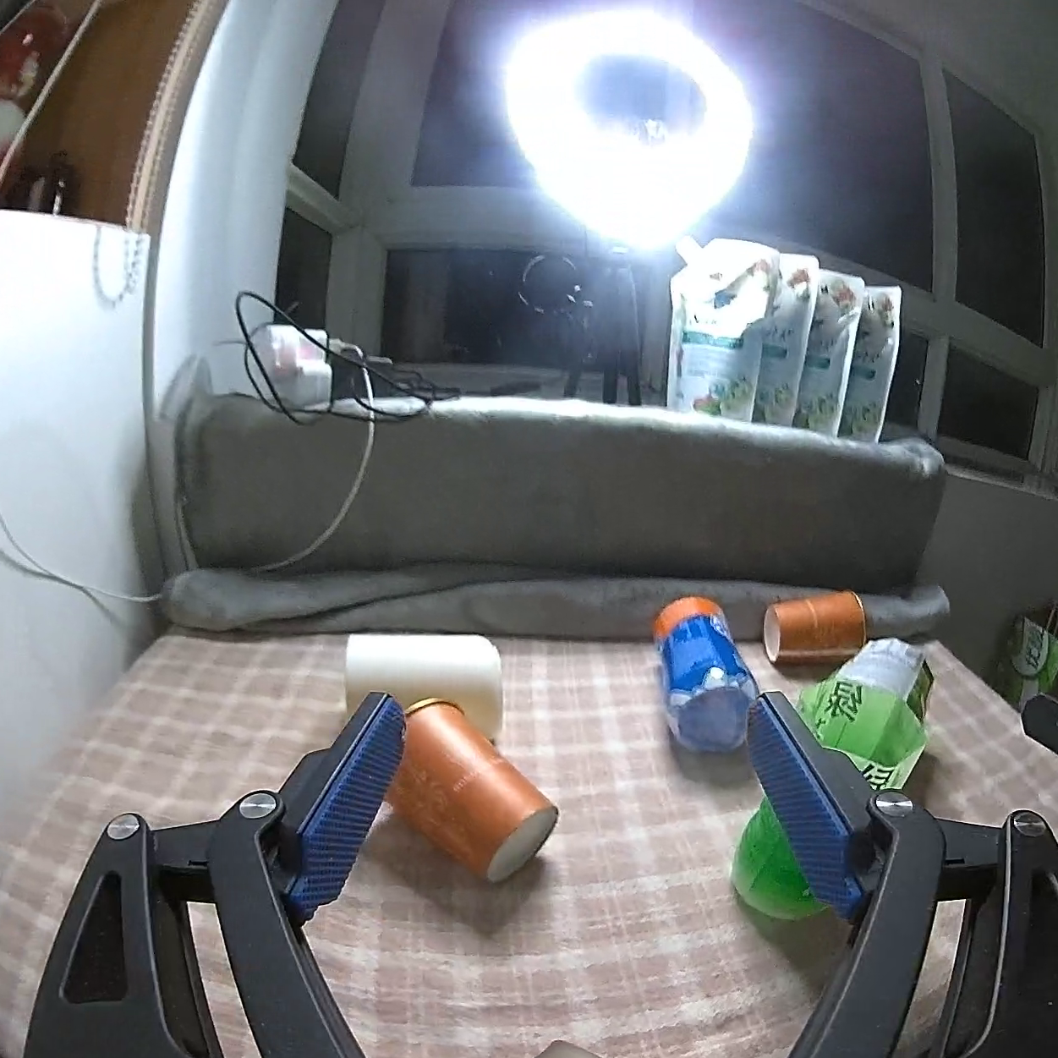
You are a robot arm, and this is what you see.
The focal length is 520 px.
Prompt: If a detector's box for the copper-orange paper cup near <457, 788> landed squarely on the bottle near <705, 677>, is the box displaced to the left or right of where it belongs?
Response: Right

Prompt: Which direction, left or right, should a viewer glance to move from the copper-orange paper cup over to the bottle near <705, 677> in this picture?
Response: Right

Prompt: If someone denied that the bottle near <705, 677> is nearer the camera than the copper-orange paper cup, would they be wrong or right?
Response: Right

